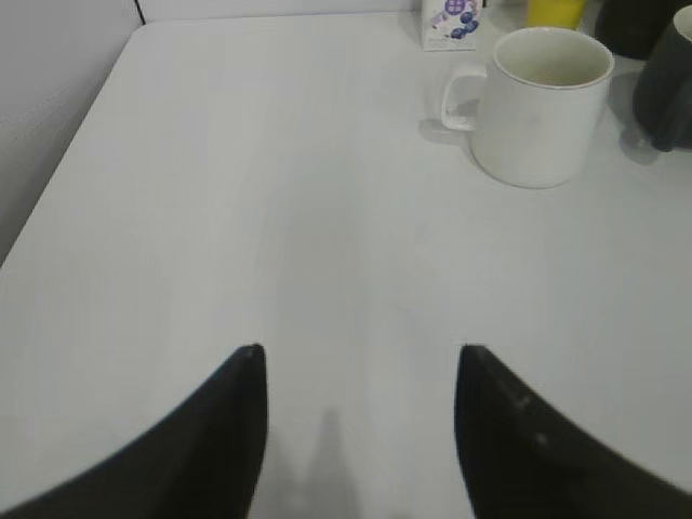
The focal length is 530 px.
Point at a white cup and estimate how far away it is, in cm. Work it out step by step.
Location: (548, 75)
Edge pixels: (497, 177), (547, 27)
Size in the image = √((547 − 497)² + (177 − 27)²) = 158 px
True size ≈ 11.5 cm
Distance = focal length × true size / size in the image = 530 × 11.5 / 158 = 38.6 cm
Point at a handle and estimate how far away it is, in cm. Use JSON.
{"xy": [471, 69], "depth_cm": 42.3}
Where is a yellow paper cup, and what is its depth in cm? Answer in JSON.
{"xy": [568, 16], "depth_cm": 51.5}
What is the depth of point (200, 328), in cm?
33.3
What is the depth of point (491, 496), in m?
0.094
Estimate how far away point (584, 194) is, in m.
0.396
